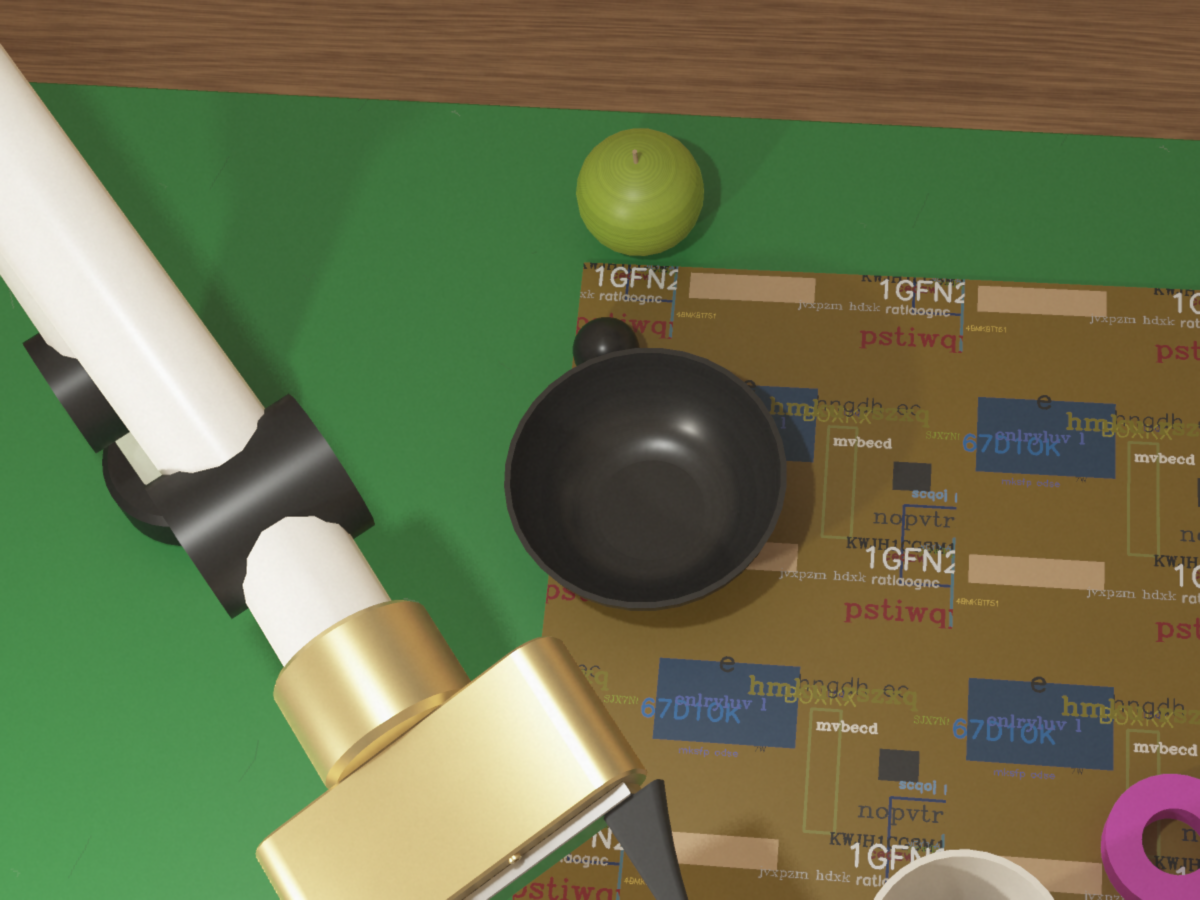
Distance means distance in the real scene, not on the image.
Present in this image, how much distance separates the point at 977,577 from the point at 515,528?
235 millimetres

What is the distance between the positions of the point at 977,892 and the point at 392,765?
31.1 cm

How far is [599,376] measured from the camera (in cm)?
116.4

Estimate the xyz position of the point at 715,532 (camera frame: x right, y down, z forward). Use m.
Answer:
(0.059, 0.042, 1.160)

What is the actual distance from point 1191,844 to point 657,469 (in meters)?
0.32

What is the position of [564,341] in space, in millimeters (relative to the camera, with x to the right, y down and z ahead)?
(-19, -59, 1220)

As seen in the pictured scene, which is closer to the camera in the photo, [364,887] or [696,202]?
[364,887]

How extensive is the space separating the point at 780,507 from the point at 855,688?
0.324 ft

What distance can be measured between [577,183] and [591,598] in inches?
9.51

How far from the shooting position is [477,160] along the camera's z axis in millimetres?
1271

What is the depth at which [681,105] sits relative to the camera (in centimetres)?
203.5

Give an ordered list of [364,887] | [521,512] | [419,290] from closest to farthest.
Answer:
[364,887]
[521,512]
[419,290]

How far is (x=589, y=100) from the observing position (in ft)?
6.71

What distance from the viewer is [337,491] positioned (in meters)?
0.87

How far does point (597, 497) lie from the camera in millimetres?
1174

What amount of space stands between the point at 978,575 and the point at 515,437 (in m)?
0.24

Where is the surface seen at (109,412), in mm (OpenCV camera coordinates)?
(-228, -17, 1051)

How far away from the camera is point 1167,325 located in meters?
1.19

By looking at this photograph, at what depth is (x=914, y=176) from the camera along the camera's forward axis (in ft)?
4.08

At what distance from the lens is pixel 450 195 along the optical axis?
1263 mm

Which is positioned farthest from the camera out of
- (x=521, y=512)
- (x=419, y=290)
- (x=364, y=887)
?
(x=419, y=290)
